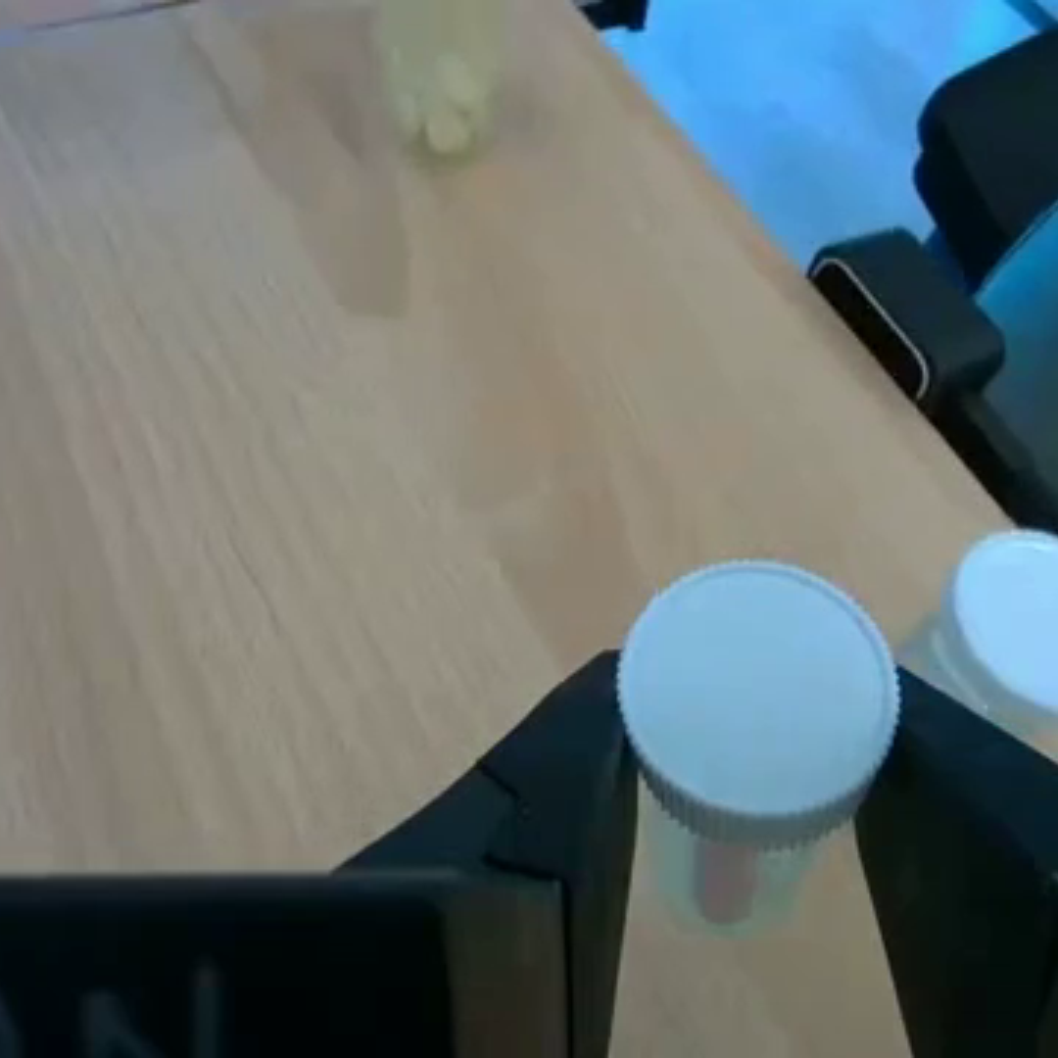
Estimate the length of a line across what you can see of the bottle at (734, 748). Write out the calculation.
Physical size ≈ 2.4 cm
Edge pixels: (640, 765), (897, 719)
Apparent size = √((897 - 640)² + (765 - 719)²) = 261 px
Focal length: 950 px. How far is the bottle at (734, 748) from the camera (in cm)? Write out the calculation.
Depth = focal length × physical size / apparent size = 950 × 2.4 / 261 = 8.7 cm
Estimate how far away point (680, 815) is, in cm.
8.9
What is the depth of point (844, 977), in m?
0.159
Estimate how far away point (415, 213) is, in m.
0.225
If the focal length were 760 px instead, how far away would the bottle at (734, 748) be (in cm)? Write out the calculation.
Depth = focal length × physical size / apparent size = 760 × 2.4 / 261 = 7.0 cm
